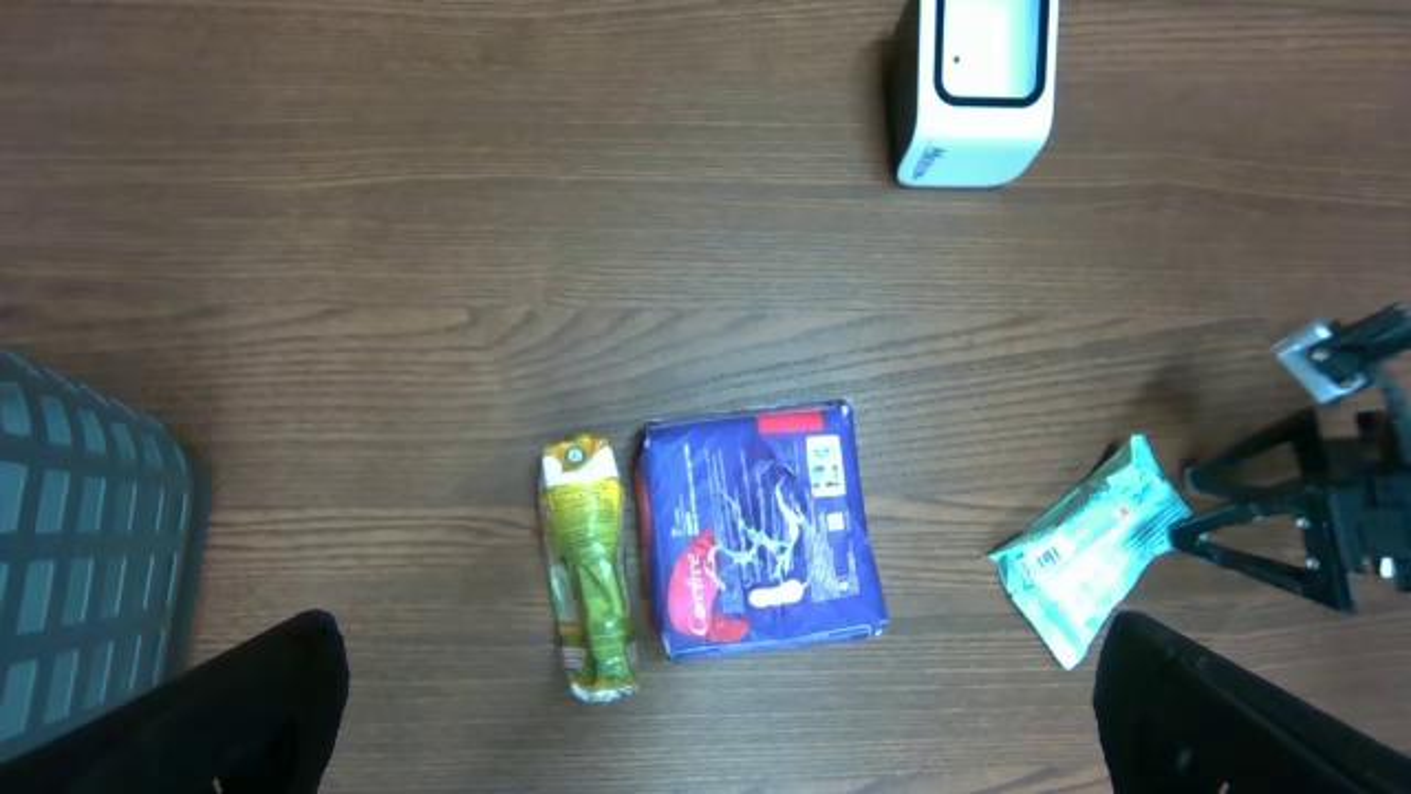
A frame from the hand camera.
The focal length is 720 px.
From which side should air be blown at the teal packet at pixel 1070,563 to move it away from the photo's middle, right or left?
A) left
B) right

A

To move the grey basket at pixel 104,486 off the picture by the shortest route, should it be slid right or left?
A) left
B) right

A

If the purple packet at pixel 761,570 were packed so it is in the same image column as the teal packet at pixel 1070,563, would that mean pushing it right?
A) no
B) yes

B

